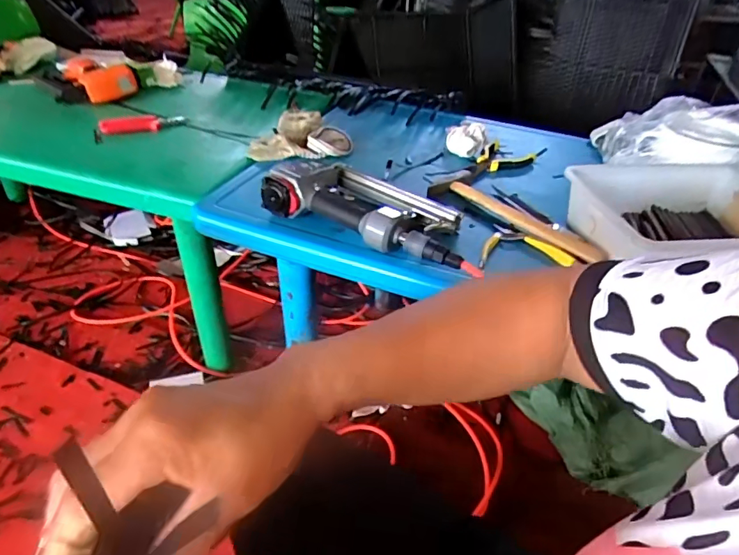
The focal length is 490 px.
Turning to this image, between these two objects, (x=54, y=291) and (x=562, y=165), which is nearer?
(x=562, y=165)

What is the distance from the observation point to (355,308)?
49.23 inches

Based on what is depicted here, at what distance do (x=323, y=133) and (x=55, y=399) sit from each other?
78.1 centimetres

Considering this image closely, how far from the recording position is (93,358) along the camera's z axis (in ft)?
3.623

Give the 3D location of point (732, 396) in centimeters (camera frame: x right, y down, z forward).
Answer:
(16.5, 5.4, 22.1)

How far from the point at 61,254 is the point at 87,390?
60.0cm

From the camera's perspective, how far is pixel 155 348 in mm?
1143

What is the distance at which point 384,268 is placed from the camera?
1.982ft

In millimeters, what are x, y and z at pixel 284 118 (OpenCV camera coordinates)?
(-161, -302, 922)

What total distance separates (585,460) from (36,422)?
3.520ft

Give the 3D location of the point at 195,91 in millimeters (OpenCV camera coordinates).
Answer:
(-414, -444, 1156)

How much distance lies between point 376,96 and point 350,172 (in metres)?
0.405

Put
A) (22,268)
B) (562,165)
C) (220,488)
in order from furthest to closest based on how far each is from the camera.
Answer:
(22,268), (562,165), (220,488)

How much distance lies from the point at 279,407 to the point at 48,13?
2.751 meters

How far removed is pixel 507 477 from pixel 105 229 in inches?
53.16

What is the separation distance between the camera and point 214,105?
112.5 centimetres

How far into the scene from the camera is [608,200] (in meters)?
0.688

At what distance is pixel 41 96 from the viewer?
3.172ft

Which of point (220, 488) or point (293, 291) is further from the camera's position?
point (293, 291)

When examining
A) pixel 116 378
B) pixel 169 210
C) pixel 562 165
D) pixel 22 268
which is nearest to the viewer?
pixel 169 210

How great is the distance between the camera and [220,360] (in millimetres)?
1069

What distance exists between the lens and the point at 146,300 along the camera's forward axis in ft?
4.298
